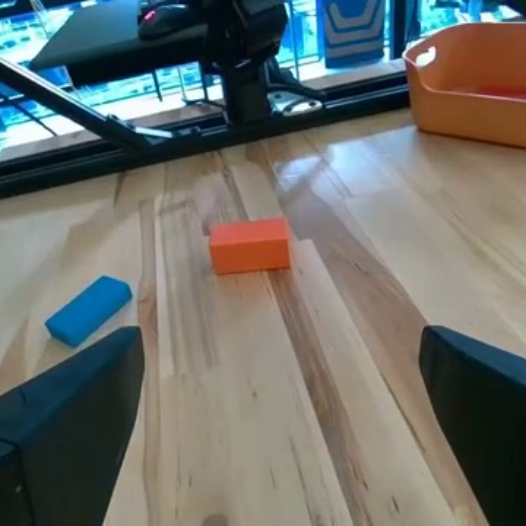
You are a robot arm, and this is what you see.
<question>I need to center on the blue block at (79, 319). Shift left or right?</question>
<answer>left</answer>
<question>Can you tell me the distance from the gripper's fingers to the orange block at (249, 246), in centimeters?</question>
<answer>about 25.4 centimeters</answer>
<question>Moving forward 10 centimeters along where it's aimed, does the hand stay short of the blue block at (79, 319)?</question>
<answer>yes</answer>
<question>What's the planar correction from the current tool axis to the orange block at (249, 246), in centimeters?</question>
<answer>left by 0.7 centimeters and down by 5.8 centimeters</answer>
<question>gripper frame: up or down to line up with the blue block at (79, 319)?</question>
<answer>down</answer>
